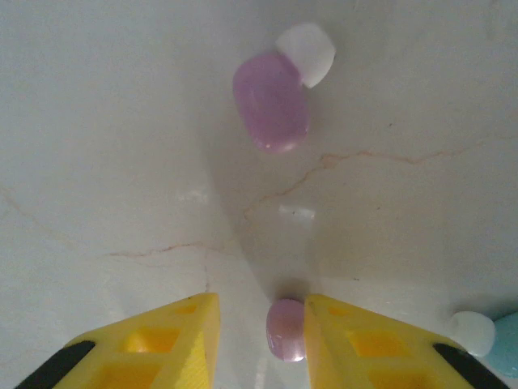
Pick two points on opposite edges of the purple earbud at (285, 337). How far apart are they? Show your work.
Actual size: about 2.0 cm
Endpoints: (284, 298), (286, 360)
Size in the image = sqrt((286 - 284)^2 + (360 - 298)^2) = 62 px
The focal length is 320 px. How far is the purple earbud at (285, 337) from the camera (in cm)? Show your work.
Distance from the camera = focal length * actual size / size in the image = 320 * 2.0 / 62 = 10.3 cm
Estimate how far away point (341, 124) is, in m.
0.076
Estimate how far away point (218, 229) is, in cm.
9.8
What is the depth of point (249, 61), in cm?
6.9
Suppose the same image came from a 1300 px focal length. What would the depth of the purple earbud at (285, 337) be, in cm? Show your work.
Distance from the camera = focal length * actual size / size in the image = 1300 * 2.0 / 62 = 41.9 cm
